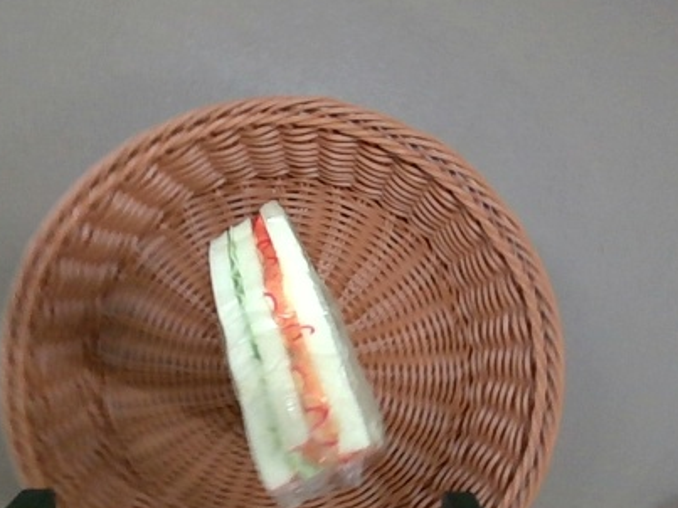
### How much more depth does point (566, 453) have than the sandwich near (290, 360)?
around 12.2 cm

### Measured from the camera, is point (64, 254) farther than point (441, 56)? True or false?
false

### How far does the basket near (98, 438) lie from the point of view of this shot?
around 36.2 cm

### In this picture, how far from the camera is point (330, 42)?
around 38.5 cm

### Looking at this photo, what's the depth of point (249, 365)?
around 28.7 cm

### The basket near (98, 438) to the sandwich near (290, 360), how far?
around 15.3 cm

### i need the depth for point (370, 503)
around 37.8 cm

### Quick one: depth of point (26, 194)?
around 37.3 cm

